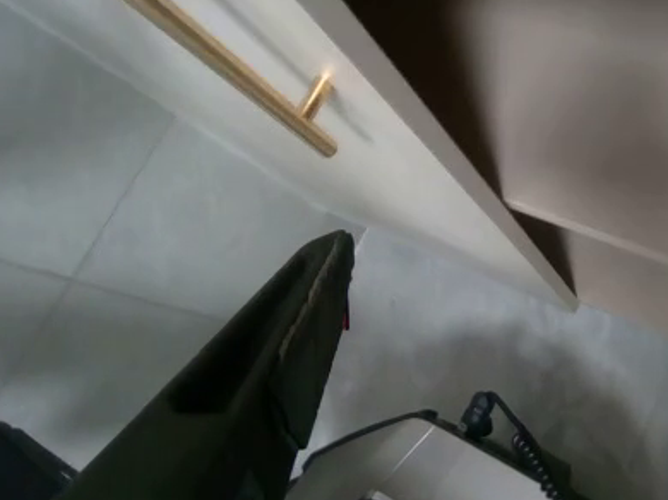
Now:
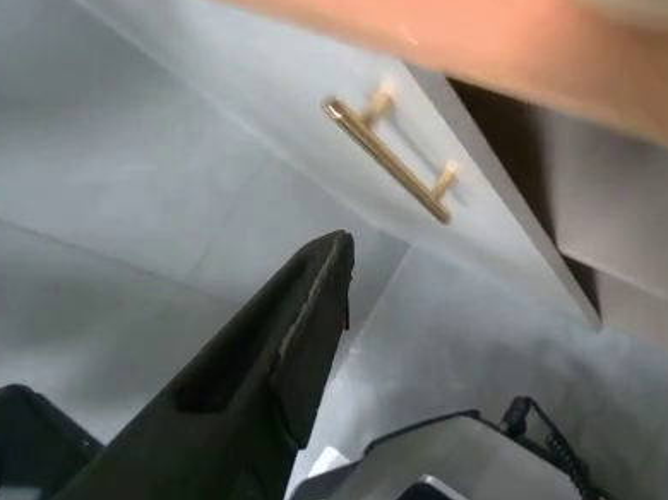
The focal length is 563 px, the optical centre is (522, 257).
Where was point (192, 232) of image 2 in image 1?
[86, 213]
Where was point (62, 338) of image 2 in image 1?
out of view
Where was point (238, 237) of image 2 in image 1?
[149, 219]
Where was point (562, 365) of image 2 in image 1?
[538, 352]
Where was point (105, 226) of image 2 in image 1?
out of view
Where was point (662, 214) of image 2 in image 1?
[634, 151]
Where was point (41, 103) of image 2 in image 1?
out of view
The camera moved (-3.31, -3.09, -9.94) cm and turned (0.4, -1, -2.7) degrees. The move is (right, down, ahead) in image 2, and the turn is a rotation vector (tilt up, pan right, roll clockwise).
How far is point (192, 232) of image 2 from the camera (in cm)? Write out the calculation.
In image 1: (86, 213)
Lens distortion: small
With the camera's turn undone = (86, 213) rotated by (-0.4, 1, 2.7) degrees = (104, 198)
Shift in x = 104 − 192 = -88 px
Pixels from centre = 104 − 522 = -418 px
Depth = (focal length × move right − pixels from centre × move ahead) / shift = (563 × (-3.31) − (-418) × (-9.94)) / (-88) = (-1863.53 − 4154.92) / (-88) = -6018.45 / (-88) = 68.4 cm
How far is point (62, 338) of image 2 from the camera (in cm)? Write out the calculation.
In image 1: out of view, so can't triangulate
Depth by eye ≈ 60.8 cm
